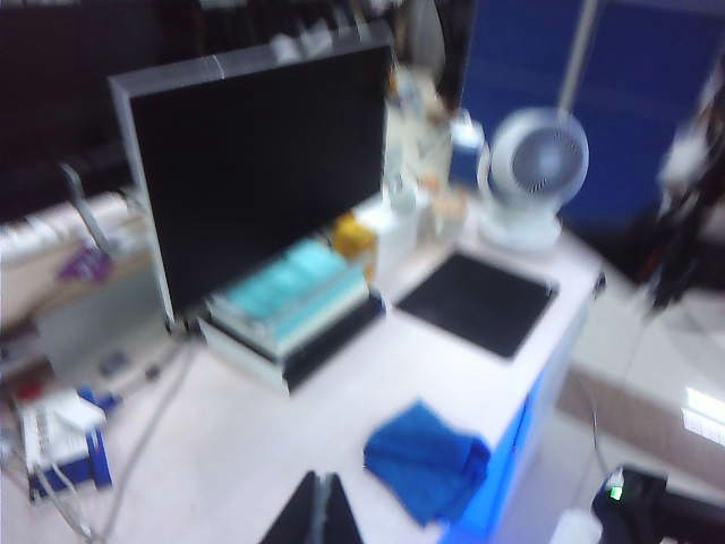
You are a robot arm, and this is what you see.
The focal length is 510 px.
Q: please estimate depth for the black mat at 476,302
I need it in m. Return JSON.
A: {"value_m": 1.124}
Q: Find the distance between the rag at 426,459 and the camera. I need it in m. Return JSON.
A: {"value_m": 0.757}
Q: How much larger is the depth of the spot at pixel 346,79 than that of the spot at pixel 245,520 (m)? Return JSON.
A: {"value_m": 0.176}
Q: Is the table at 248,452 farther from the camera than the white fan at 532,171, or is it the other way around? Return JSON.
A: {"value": "white fan"}
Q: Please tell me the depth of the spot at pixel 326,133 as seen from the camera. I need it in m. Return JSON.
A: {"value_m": 0.871}
